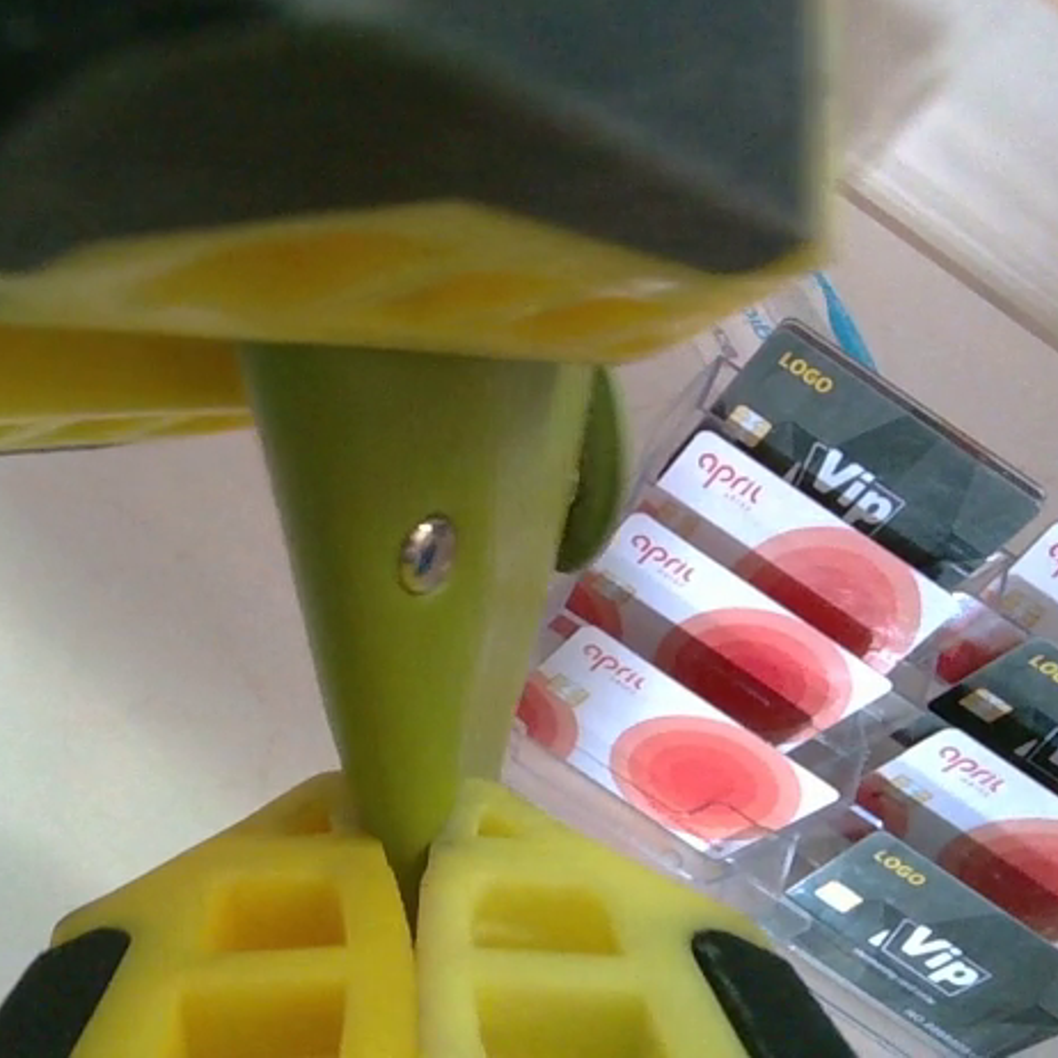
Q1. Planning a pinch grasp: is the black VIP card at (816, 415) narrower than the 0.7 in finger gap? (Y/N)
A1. N

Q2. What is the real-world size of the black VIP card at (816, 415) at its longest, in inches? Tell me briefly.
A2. At full length, the black VIP card at (816, 415) measures close to 3.4 in.

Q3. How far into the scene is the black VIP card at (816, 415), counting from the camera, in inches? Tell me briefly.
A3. The distance between the lens and the black VIP card at (816, 415) is 9.6 in.

